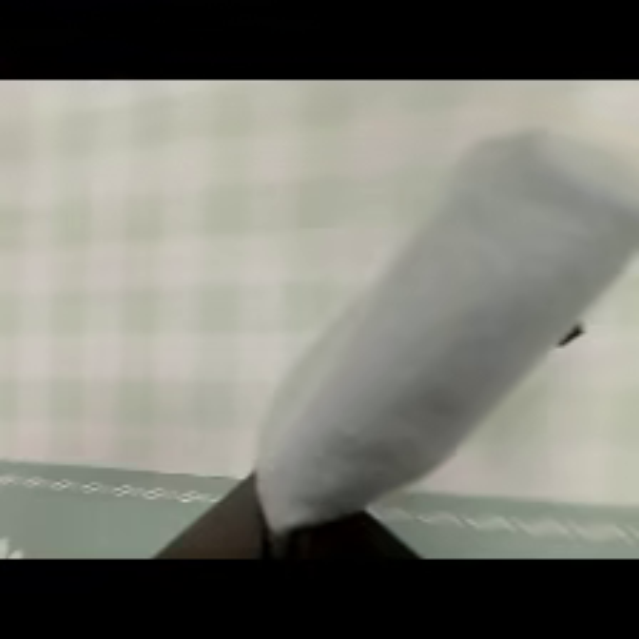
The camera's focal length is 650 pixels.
In the real scene, the spot at (566, 440) and the spot at (192, 229) are separated by 13.0in, point to point.
Looking at the spot at (192, 229) and the spot at (589, 477), the one further back is the spot at (192, 229).
The spot at (566, 440) sits 17.4in from the camera.
Going straight from the spot at (589, 477) to the spot at (480, 480) covers 2.8in.
The distance from the camera to the spot at (480, 480) is 18.4in.
